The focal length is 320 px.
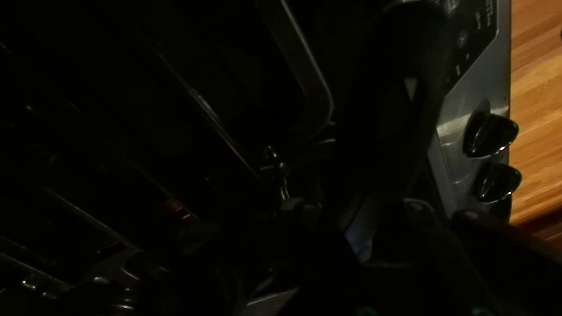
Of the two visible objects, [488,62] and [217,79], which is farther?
[488,62]

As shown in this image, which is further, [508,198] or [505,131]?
[508,198]

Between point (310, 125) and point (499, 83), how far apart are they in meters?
0.195

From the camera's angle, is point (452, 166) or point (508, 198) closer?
point (452, 166)

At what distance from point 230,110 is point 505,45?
9.34 inches

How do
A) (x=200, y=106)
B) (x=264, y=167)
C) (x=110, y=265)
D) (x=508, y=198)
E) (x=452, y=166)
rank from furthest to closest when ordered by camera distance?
(x=508, y=198) > (x=452, y=166) > (x=110, y=265) > (x=264, y=167) > (x=200, y=106)

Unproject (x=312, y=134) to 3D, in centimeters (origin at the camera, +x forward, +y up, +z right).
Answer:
(22.0, 1.7, 2.0)

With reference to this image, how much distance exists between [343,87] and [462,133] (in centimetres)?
14.3

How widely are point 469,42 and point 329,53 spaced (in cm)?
12.5

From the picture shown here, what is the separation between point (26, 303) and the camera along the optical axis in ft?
0.870

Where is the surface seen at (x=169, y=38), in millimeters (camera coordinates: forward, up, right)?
(166, 63, -59)

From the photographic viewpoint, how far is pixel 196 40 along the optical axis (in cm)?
17.1

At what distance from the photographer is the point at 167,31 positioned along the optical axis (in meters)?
0.165

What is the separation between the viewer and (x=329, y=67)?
0.211 meters

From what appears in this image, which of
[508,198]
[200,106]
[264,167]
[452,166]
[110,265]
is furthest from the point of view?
[508,198]

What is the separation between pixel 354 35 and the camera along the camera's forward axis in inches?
7.96

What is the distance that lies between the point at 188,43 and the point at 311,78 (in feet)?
0.242

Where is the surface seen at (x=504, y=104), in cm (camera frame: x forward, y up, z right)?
(30.5, 5.2, 21.0)

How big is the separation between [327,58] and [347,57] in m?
0.014

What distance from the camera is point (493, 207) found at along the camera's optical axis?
36.7 cm

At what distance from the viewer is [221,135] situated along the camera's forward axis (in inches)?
7.13

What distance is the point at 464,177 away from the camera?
1.062 feet

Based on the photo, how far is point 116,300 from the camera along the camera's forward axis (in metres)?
0.305
